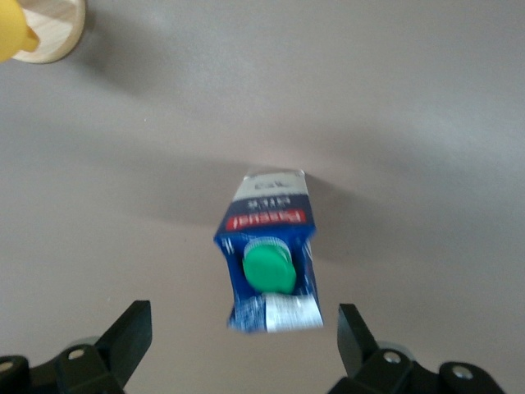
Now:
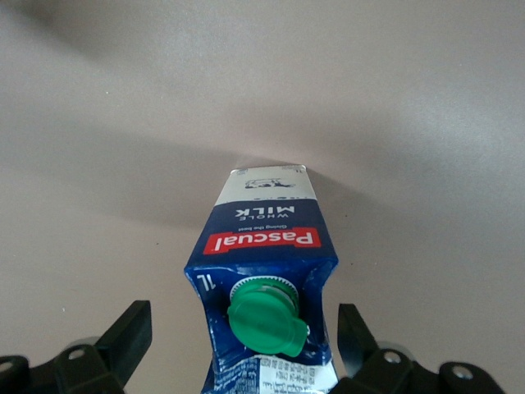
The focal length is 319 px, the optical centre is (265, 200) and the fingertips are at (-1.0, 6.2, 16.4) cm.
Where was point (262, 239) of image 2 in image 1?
[265, 219]
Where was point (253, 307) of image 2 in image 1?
[259, 260]
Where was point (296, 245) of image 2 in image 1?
[289, 222]
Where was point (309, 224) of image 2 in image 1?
[299, 208]
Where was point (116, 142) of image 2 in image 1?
[152, 158]
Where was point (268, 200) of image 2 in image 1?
[271, 196]
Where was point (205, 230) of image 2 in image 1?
[226, 216]
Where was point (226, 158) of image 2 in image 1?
[240, 167]
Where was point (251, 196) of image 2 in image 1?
[259, 194]
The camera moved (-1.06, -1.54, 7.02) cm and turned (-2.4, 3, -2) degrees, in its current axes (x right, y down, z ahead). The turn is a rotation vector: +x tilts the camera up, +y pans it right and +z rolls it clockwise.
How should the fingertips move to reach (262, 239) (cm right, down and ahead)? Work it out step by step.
In image 1: (265, 219)
Lens distortion: small
Without the rotation = (265, 219) rotated by (2.4, -3, 2) degrees = (248, 205)
Disparity in y = 205 - 239 = -34 px
Pixels from centre = 205 - 200 = 5 px
Depth = (focal length * move down - pixels from centre * move ahead) / disparity = (319 * (-1.54) - 5 * 7.02) / (-34) = (-491.26 - 35.1) / (-34) = -526.36 / (-34) = 15.5 cm
Right of the camera = (x - centre x) * depth / focal length = (262 - 265) * 15.5 / 319 = -0.1 cm
Down from the camera = (y - centre y) * depth / focal length = (239 - 200) * 15.5 / 319 = 1.9 cm
From the fingertips = (right, down, depth) - fingertips = (-0.1, 1.9, 15.5) - (-1.0, 6.2, 16.4) = (0.9, -4.3, -0.9) cm
Between the fingers? no
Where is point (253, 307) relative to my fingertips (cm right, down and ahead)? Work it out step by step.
In image 1: (259, 260)
Lens distortion: small
Without the rotation = (259, 260) rotated by (2.4, -3, 2) degrees = (241, 246)
Disparity in y = 246 - 307 = -61 px
Pixels from centre = 246 - 200 = 46 px
Depth = (focal length * move down - pixels from centre * move ahead) / disparity = (319 * (-1.54) - 46 * 7.02) / (-61) = (-491.26 - 322.92) / (-61) = -814.18 / (-61) = 13.3 cm
Right of the camera = (x - centre x) * depth / focal length = (253 - 265) * 13.3 / 319 = -0.5 cm
Down from the camera = (y - centre y) * depth / focal length = (307 - 200) * 13.3 / 319 = 4.5 cm
From the fingertips = (right, down, depth) - fingertips = (-0.5, 4.5, 13.3) - (-1.0, 6.2, 16.4) = (0.5, -1.7, -3.1) cm
Between the fingers? no
